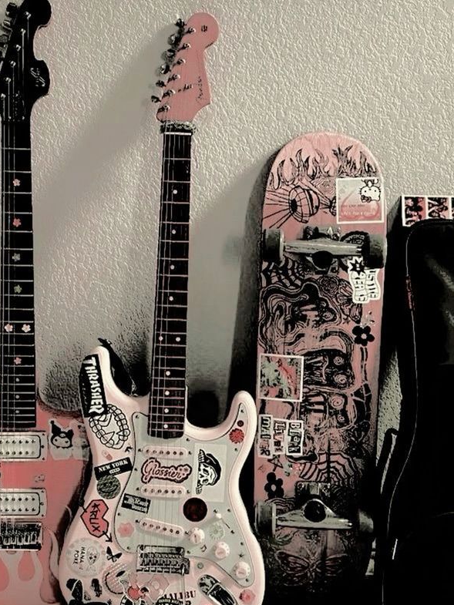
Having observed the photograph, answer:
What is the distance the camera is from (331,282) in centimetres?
143

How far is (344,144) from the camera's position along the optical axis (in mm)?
1414

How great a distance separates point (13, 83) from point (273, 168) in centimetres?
58

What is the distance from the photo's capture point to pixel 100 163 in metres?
1.48

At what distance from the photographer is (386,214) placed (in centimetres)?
147

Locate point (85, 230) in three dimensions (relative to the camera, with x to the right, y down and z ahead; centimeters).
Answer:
(-33, -17, 151)

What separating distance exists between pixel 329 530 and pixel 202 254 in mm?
672

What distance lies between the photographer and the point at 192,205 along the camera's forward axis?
149 cm

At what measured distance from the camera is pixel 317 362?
144 centimetres

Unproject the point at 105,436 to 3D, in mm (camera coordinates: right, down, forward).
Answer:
(-251, 276, 1355)

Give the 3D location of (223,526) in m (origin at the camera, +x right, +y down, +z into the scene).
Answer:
(-0.01, 0.46, 1.35)

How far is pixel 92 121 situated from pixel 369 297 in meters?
0.73

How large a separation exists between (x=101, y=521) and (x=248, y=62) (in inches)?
40.8

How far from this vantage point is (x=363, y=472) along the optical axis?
145 cm

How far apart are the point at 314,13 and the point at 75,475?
3.72 feet

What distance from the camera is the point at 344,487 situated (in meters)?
1.46

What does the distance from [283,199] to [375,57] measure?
1.24 feet

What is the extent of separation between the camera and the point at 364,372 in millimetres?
1435
